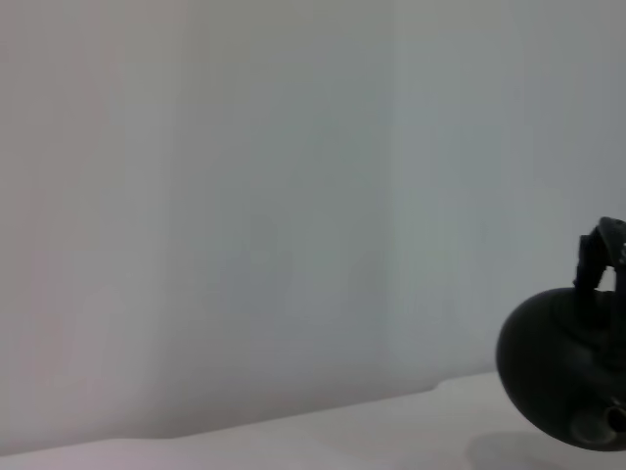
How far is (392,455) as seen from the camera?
0.505 m

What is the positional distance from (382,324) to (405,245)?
0.311 ft

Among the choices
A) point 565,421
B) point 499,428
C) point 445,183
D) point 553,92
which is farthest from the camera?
point 553,92

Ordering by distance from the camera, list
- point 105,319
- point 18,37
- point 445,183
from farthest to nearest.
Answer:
point 445,183 → point 105,319 → point 18,37

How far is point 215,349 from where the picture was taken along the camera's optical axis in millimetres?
577

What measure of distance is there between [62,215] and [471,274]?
1.584ft

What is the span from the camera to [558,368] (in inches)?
13.38

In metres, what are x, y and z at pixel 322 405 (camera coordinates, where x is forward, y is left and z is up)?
(0.647, -0.017, -0.182)

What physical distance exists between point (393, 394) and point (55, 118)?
46.3 centimetres

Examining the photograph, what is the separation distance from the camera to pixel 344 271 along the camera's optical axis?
649 mm

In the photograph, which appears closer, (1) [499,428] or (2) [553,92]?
(1) [499,428]

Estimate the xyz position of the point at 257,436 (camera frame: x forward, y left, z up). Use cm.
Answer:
(53.8, 4.4, -17.9)

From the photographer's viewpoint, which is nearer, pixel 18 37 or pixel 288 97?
pixel 18 37

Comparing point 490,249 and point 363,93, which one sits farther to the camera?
point 490,249

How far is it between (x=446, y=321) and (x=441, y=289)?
42mm

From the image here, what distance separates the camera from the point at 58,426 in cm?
51.1

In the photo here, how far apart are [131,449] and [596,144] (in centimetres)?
72.3

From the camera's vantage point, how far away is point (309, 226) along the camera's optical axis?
621mm

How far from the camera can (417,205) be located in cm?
69.3

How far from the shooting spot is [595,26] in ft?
2.712

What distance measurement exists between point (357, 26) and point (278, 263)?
264mm

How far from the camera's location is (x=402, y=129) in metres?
0.673

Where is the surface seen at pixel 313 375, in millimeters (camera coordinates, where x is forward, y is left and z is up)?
(638, -8, -148)
